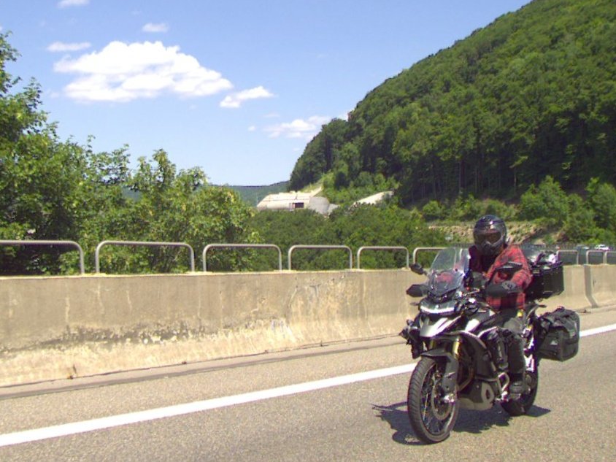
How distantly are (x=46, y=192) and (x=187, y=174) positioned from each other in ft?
13.5

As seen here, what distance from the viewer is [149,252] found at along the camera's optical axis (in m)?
17.4

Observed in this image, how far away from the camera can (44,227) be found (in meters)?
14.9

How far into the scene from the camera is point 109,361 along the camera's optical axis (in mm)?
8559

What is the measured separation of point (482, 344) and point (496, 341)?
0.48ft

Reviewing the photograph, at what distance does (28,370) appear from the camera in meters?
7.71

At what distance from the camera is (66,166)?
1541 cm

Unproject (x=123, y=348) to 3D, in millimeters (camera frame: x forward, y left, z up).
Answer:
(8831, 2304, -1419)

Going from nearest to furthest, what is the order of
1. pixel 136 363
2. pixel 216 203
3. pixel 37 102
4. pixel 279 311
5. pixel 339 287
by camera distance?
pixel 136 363 < pixel 279 311 < pixel 339 287 < pixel 37 102 < pixel 216 203

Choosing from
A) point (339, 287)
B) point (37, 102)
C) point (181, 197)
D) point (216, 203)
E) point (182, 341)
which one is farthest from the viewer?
point (181, 197)

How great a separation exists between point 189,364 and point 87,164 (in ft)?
25.6

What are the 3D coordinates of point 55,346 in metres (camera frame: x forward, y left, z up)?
(8.12, 2.95, -1.30)

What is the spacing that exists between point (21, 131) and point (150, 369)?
850 cm

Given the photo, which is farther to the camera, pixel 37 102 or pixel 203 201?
pixel 203 201

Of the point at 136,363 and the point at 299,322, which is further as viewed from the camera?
the point at 299,322

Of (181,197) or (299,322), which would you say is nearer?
(299,322)

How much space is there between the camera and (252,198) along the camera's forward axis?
18253mm

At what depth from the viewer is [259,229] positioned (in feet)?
61.7

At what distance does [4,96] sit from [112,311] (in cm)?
674

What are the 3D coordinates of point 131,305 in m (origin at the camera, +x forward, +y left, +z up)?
(9.05, 2.26, -0.91)

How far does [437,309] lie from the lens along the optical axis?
6.27 metres

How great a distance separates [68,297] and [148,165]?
32.3 ft

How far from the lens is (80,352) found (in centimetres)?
832
